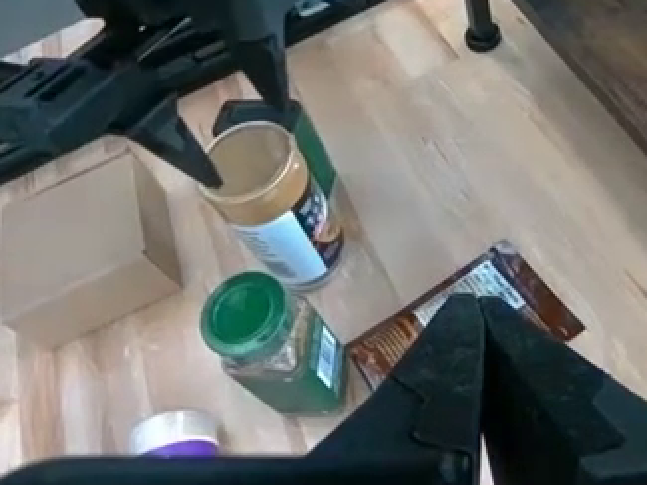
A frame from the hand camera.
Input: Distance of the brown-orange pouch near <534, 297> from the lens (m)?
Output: The brown-orange pouch near <534, 297> sits about 0.388 metres away.
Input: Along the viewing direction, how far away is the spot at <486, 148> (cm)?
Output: Estimated at 46.1 centimetres.
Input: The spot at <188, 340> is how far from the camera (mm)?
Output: I'd estimate 460 millimetres.
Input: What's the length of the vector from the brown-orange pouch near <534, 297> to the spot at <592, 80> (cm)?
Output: Close to 13.8 centimetres.
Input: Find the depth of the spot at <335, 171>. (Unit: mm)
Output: Depth: 491 millimetres.
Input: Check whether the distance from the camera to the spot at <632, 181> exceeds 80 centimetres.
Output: No.
